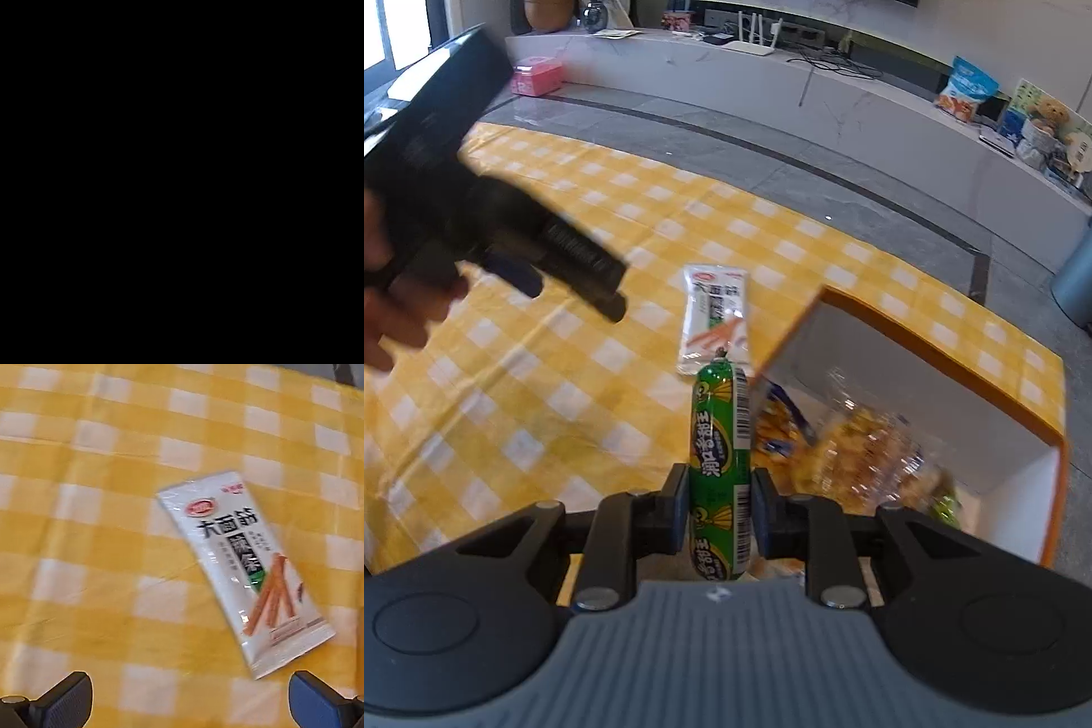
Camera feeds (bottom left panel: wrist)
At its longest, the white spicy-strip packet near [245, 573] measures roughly 13.4 centimetres.
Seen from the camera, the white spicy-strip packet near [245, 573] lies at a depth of 26.2 centimetres.
